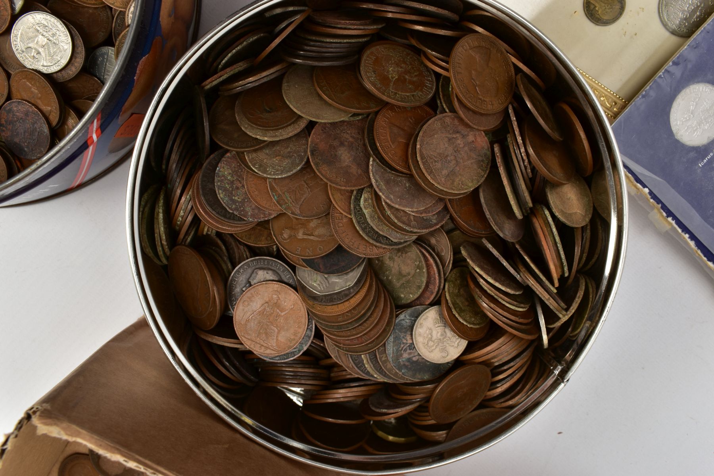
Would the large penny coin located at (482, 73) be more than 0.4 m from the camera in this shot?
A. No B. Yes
A
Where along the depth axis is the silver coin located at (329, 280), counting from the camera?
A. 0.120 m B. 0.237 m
B
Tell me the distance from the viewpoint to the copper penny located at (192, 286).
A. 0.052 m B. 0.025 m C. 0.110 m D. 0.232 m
D
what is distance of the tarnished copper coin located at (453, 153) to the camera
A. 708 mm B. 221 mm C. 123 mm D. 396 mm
B
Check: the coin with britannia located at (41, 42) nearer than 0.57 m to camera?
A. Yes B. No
A
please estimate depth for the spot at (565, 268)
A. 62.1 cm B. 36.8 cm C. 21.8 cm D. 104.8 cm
C
